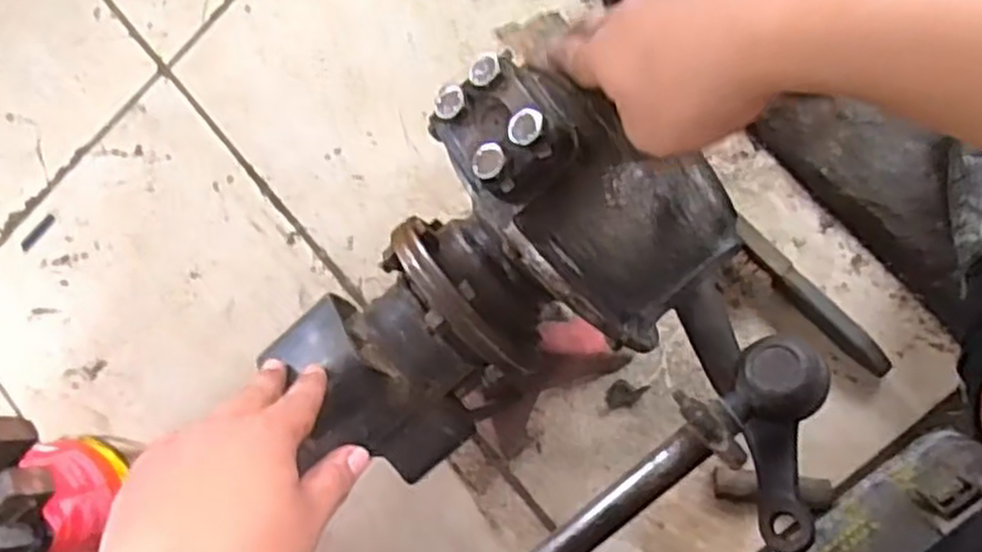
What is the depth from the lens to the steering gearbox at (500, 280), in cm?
46.4
